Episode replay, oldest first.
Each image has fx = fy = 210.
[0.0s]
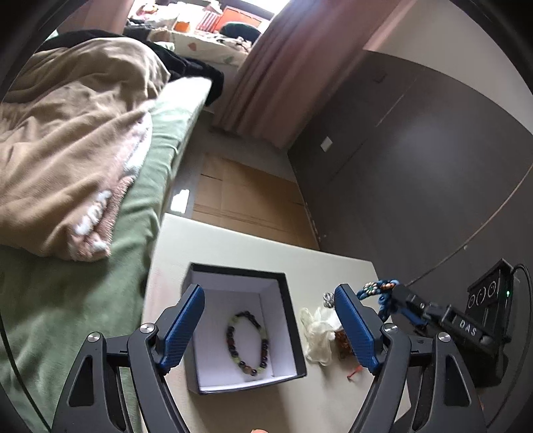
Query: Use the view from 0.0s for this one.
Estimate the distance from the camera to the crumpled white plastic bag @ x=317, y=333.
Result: 24.5 cm
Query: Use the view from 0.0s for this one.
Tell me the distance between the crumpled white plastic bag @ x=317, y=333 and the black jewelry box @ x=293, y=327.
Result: 8.1 cm
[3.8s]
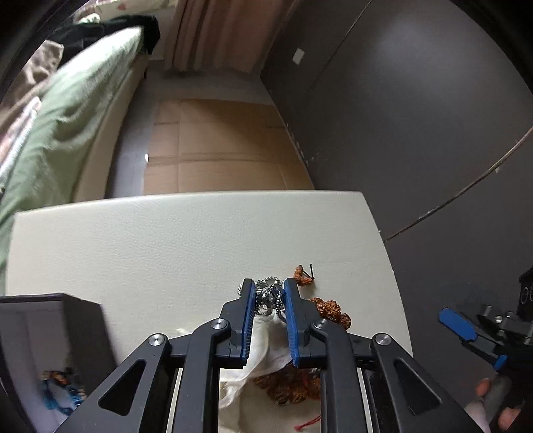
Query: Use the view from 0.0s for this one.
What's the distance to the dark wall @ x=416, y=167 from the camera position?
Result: 65.8 cm
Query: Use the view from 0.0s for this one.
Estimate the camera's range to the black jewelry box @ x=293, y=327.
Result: 18.9 cm
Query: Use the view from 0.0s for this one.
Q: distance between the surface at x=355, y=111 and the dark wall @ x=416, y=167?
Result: 59.8 cm
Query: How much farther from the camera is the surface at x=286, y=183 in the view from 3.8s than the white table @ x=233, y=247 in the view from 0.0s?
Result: 54.9 cm
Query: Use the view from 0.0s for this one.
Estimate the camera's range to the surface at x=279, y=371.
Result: 18.4 cm
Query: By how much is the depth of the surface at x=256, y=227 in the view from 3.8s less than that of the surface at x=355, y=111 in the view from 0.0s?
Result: 83.8 cm
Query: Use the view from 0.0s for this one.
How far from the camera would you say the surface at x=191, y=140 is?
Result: 115.2 cm
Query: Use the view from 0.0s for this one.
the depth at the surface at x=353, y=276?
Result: 37.2 cm
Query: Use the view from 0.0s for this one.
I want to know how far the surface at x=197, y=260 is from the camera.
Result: 24.0 cm
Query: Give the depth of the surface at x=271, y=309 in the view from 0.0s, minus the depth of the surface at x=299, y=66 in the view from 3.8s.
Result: -58.3 cm
